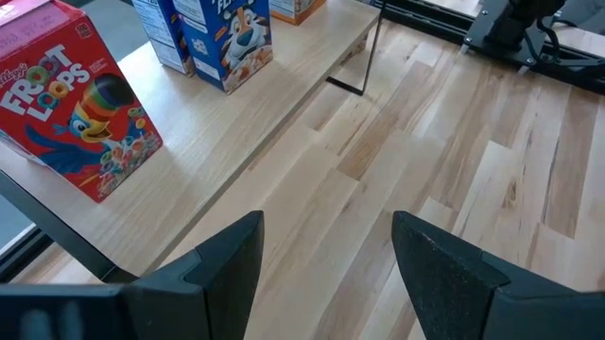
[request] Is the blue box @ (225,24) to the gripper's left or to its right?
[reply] left
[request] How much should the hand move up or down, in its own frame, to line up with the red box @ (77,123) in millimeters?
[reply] up 19
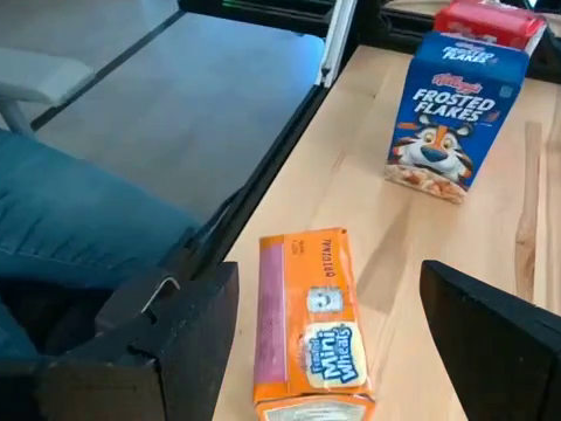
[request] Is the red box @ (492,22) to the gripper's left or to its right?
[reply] right
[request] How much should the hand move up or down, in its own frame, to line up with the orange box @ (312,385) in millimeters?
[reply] down 46
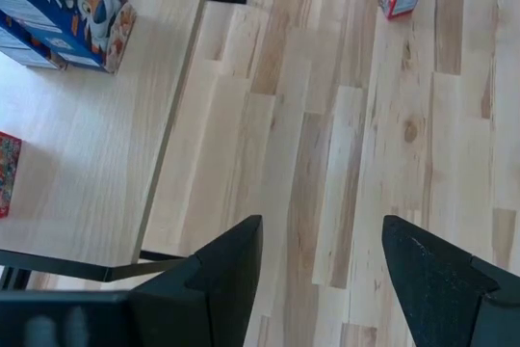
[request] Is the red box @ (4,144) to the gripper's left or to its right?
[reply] left
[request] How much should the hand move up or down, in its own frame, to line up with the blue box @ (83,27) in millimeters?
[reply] up 83
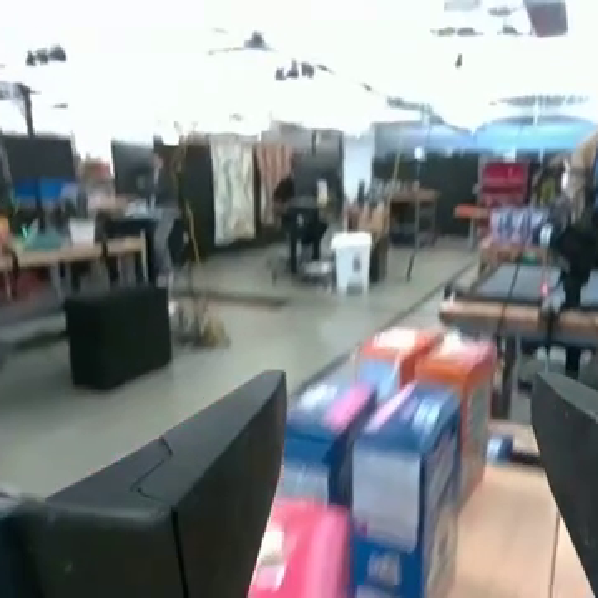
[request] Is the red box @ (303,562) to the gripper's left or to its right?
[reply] left
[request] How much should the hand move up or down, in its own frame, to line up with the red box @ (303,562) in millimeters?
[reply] down 92
